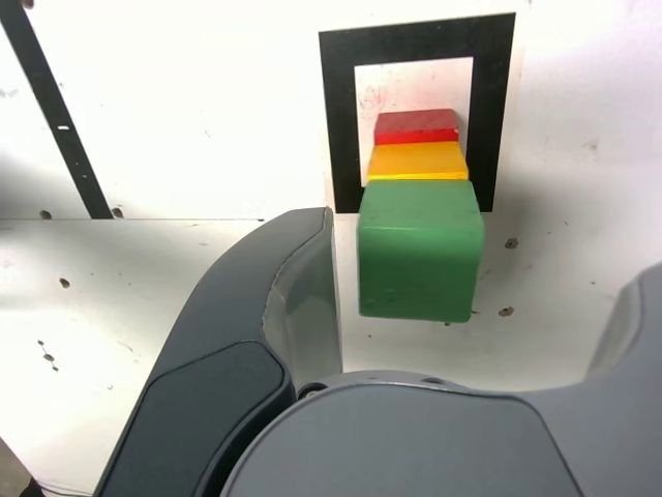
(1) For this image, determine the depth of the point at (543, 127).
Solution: 0.216 m
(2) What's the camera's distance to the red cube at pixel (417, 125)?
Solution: 0.198 m
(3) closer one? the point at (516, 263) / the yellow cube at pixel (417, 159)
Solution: the yellow cube at pixel (417, 159)
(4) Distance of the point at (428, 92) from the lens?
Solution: 0.217 m
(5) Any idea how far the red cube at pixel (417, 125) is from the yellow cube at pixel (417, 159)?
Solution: 0.035 m
